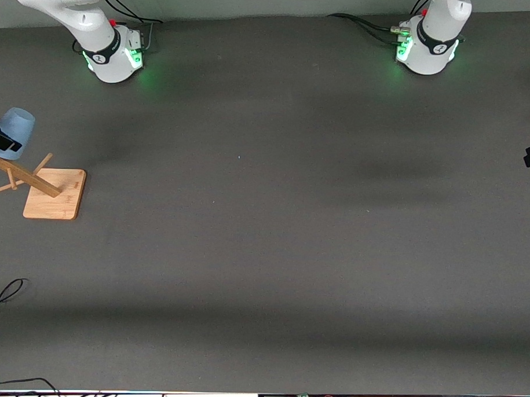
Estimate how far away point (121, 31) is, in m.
1.226
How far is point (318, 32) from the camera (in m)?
1.295
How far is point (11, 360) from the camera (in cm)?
97.4
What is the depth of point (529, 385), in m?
0.904
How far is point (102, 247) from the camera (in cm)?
106.7
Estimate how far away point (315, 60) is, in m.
1.255
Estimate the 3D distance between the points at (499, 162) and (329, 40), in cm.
65.5
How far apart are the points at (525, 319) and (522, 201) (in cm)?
32.0
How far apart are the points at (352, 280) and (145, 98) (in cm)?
86.0
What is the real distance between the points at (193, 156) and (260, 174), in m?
0.218
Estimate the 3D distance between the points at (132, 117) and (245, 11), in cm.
54.5
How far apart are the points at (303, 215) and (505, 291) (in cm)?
55.6
